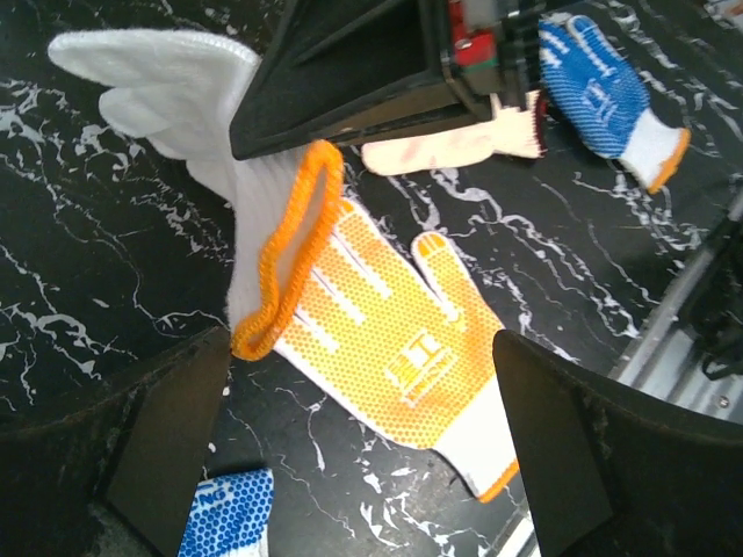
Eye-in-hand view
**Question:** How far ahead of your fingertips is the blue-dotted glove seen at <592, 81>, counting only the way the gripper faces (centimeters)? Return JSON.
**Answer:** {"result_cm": 31.5}

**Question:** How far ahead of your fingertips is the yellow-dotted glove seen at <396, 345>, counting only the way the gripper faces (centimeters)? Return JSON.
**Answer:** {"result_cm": 8.7}

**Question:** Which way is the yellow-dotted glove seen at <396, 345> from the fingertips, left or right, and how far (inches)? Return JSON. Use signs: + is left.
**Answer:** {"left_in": -0.9}

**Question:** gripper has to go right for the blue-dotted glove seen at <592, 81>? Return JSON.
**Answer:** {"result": true}

